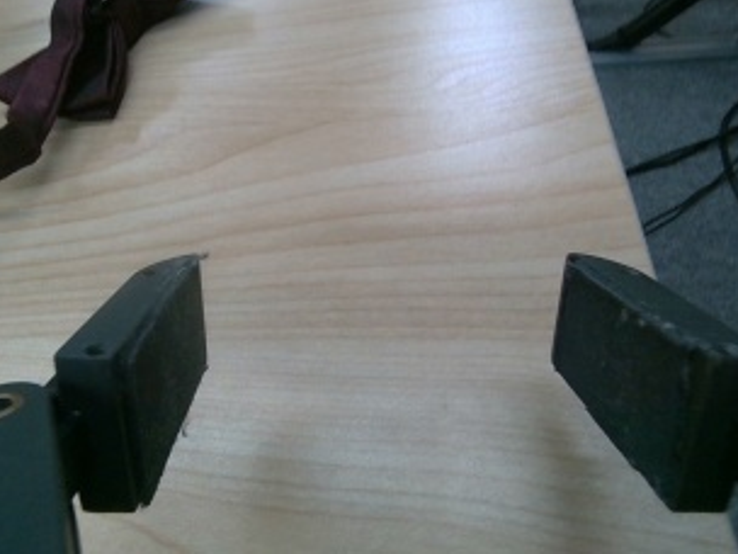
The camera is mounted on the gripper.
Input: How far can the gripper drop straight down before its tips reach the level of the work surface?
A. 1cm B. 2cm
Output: B. 2cm
